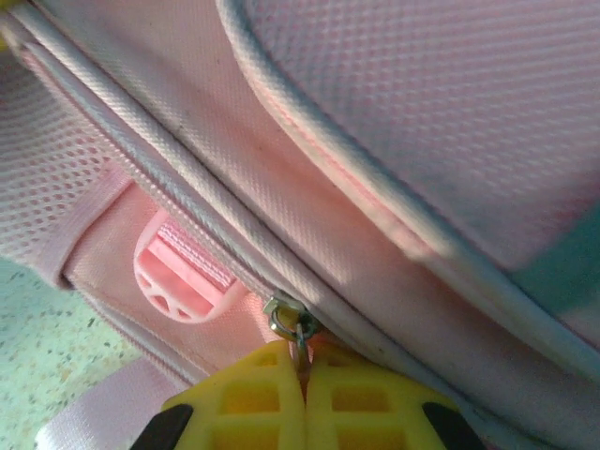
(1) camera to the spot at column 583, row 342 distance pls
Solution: about 6.2 centimetres
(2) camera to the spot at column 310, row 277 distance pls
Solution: about 7.2 centimetres
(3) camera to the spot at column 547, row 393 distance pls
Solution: about 6.7 centimetres
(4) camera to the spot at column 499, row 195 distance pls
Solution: about 6.2 centimetres
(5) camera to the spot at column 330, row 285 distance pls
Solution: about 7.3 centimetres
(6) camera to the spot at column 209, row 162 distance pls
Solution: about 7.3 centimetres
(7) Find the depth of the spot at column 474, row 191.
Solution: about 6.2 centimetres
